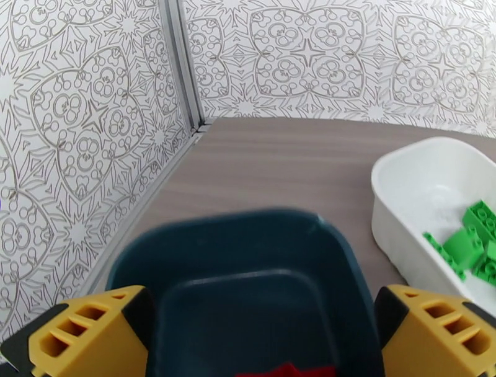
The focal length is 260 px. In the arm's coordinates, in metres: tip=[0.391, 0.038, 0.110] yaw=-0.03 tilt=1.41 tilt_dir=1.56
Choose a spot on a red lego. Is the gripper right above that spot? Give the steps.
Red lego: pixel (284, 369)
Spot straight below the gripper: (271, 365)
Offset right in the picture: about 0.009 m
Offset up in the picture: about -0.008 m
Picture right, in the arm's axes = (cos(yaw), sin(yaw)) = (cos(-0.03), sin(-0.03)) = (1.000, -0.030)
Picture up, in the arm's axes = (-sin(yaw), cos(yaw)) = (0.030, 1.000)
Move = offset right * picture right + offset up * picture up = 0.009 * (1.000, -0.030) + (-0.008) * (0.030, 1.000) = (0.009, -0.008) m
Target = tip + move = (0.391, 0.038) + (0.009, -0.008) = (0.400, 0.030) m
Distance to move = sqrt(0.009^2 + (-0.008)^2) = 0.012 m
Lined up (within 0.02 m)? 0.012 < 0.02, so yes
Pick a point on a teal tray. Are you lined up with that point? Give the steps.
Teal tray: pixel (248, 248)
Spot straight below the gripper: (271, 365)
Offset right in the picture: about -0.014 m
Offset up in the picture: about 0.088 m
Picture right, in the arm's axes = (cos(yaw), sin(yaw)) = (cos(-0.03), sin(-0.03)) = (1.000, -0.030)
Picture up, in the arm's axes = (-sin(yaw), cos(yaw)) = (0.030, 1.000)
Move = offset right * picture right + offset up * picture up = -0.014 * (1.000, -0.030) + 0.088 * (0.030, 1.000) = (-0.011, 0.088) m
Target = tip + move = (0.391, 0.038) + (-0.011, 0.088) = (0.380, 0.126) m
Distance to move = sqrt((-0.011)^2 + 0.088^2) = 0.089 m
Lined up (within 0.02 m)? 0.089 >= 0.02, so no
